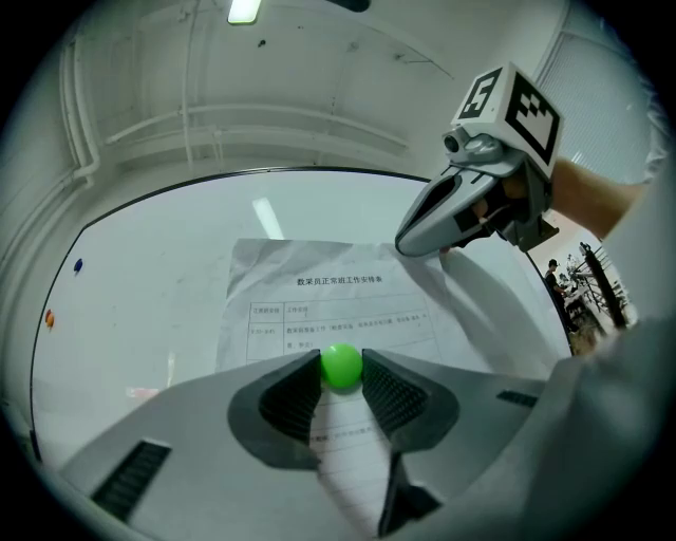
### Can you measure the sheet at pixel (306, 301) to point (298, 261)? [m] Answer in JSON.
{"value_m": 0.041}

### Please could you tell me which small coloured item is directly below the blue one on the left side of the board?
The orange one.

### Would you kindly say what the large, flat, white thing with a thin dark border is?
A whiteboard.

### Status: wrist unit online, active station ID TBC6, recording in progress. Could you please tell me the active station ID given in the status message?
TBC6

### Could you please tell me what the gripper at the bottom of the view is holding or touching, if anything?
It is holding a small round green object between its jaws.

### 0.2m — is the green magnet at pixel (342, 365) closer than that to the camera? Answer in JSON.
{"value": true}

